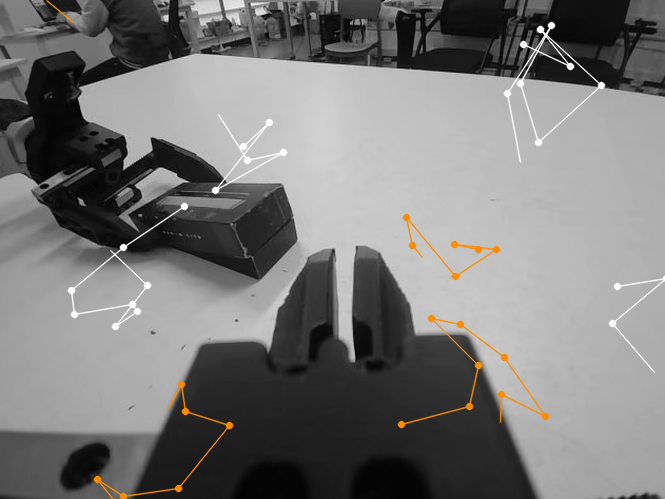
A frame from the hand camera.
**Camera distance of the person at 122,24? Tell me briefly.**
Looks like 169.5 cm.

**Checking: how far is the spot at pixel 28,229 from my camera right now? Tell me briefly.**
Its depth is about 26.9 cm.

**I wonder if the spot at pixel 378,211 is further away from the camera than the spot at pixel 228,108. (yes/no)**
no

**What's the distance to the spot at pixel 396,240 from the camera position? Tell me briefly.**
22.1 cm or so.

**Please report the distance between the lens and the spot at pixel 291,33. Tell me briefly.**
I'd say 341.9 cm.

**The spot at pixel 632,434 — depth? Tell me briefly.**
That's 11.5 cm.

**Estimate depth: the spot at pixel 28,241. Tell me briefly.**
Roughly 25.6 cm from the viewpoint.

